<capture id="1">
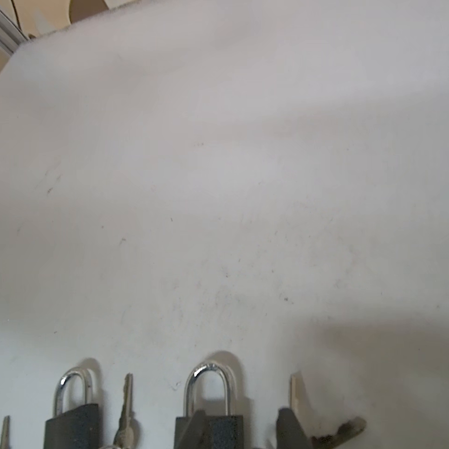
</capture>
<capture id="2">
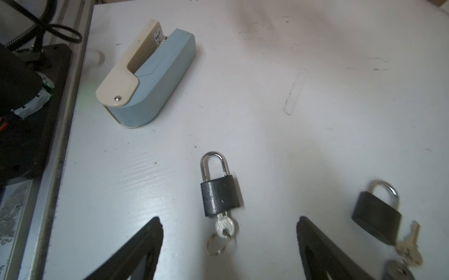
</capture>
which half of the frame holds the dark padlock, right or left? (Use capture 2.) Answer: Right
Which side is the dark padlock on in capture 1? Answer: Left
